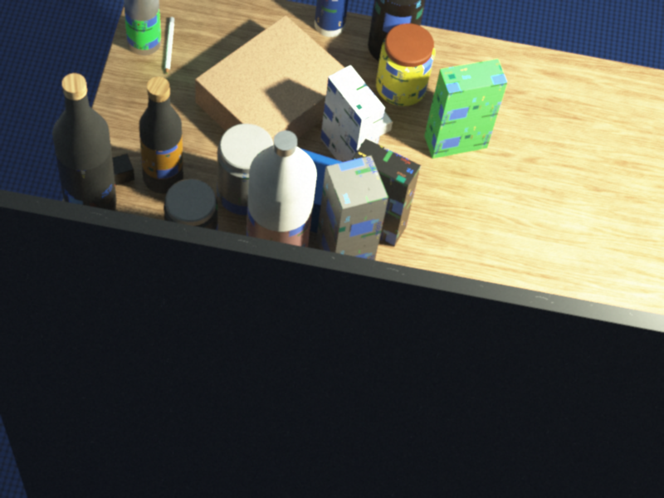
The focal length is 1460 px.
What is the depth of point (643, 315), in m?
1.509
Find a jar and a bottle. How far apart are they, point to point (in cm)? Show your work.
Jar: pixel (405, 65), depth ≈ 216.8 cm
Bottle: pixel (160, 139), depth ≈ 203.1 cm
Offset in the image plane ≈ 36.8 cm
Depth offset = 216.8 − 203.1 = 13.7 cm
Total distance = √(offset in the image plane² + depth offset²) = √(36.8² + 13.7²) = 39.3 cm
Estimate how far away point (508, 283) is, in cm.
212.3
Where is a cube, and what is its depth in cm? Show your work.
Position in the image: (123, 169)
Edges: (118, 156), (125, 182)
Size in the image = √((125 − 118)² + (182 − 156)²) = 27 px
Real size ≈ 3.9 cm
Distance = focal length × real size / size in the image = 1460 × 3.9 / 27 = 210.9 cm
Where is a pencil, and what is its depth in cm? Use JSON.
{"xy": [169, 44], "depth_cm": 227.7}
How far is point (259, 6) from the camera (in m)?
2.335
